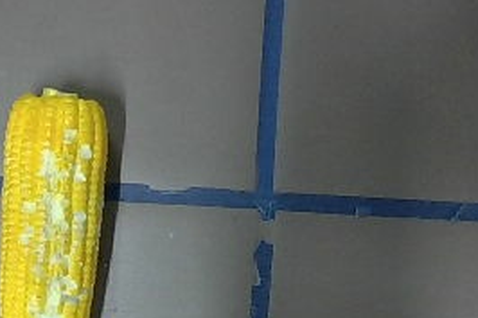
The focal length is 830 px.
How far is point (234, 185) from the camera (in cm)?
44.8
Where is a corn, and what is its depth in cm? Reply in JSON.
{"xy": [54, 135], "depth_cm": 40.0}
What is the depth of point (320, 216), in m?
0.448
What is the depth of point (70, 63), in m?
0.446
